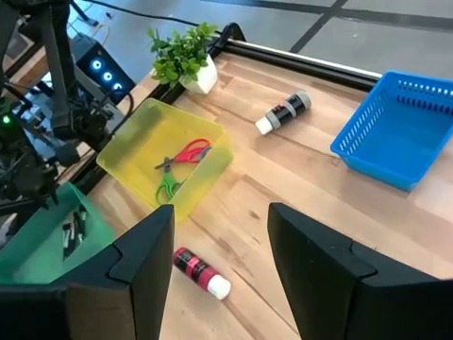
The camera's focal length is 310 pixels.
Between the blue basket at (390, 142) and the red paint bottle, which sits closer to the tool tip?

The red paint bottle

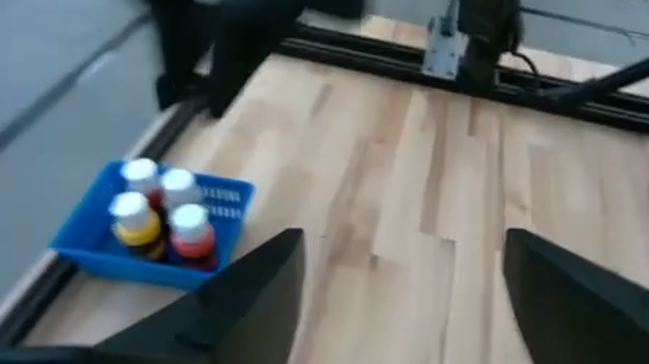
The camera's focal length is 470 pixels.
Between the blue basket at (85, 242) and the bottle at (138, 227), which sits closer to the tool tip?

The bottle

